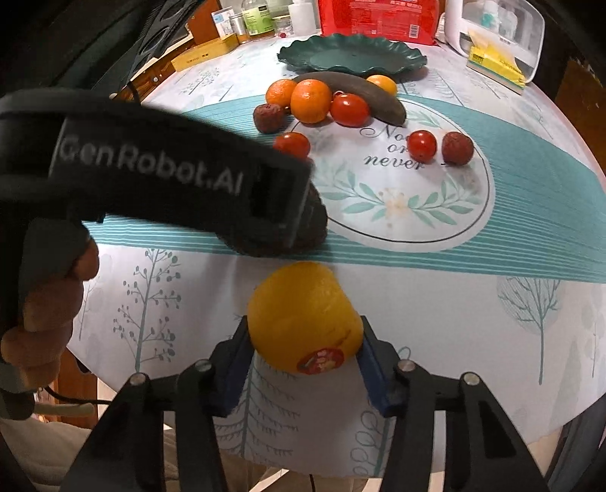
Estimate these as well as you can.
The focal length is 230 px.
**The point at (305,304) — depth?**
3.6 inches

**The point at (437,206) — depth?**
5.9 inches

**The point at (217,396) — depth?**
2.6 inches

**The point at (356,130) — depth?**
7.5 inches

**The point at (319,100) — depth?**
6.7 inches

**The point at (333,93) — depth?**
7.8 inches

